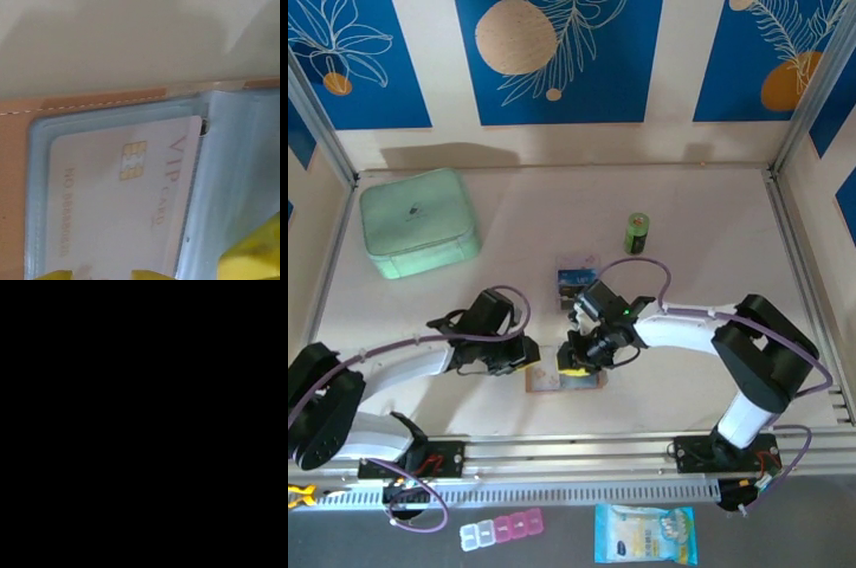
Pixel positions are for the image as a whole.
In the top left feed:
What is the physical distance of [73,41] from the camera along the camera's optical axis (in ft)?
0.31

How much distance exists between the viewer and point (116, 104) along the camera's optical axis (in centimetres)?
10.6

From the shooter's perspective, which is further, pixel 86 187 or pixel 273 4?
pixel 273 4

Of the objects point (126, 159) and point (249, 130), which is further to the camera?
point (249, 130)

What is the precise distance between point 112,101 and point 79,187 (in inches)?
0.99

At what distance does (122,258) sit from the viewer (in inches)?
4.89

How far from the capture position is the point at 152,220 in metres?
0.13

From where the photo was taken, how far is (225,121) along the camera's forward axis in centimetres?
13.8

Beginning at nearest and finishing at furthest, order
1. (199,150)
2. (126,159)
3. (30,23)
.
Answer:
1. (30,23)
2. (126,159)
3. (199,150)

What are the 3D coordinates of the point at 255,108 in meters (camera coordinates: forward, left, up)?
(0.147, -0.042, 0.012)

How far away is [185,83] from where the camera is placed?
0.13 metres

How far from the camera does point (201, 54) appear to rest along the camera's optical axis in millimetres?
128

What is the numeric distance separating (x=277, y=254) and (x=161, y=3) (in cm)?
9.5

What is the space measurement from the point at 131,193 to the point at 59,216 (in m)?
0.03

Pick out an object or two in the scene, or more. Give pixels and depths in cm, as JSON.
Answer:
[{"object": "pale pink credit card", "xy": [115, 207], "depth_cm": 11.4}]

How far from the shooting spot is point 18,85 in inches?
3.45

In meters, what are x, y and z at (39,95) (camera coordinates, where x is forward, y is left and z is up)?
(0.092, 0.025, 0.011)

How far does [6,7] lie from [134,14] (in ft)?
0.12
